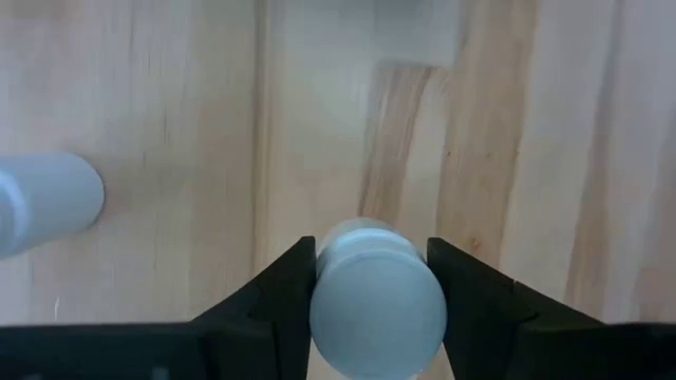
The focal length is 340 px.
sensor-to-spot at pixel x=82, y=103 distance: 157 millimetres
camera-to-spot at pixel x=416, y=190 distance: 182 millimetres
viewer distance to the spot at pixel x=526, y=44: 178 millimetres
depth to the spot at pixel x=81, y=273: 167 millimetres
the spot at pixel x=279, y=226 depth value: 176 millimetres
the spot at pixel x=316, y=24 depth (from camera): 165 millimetres
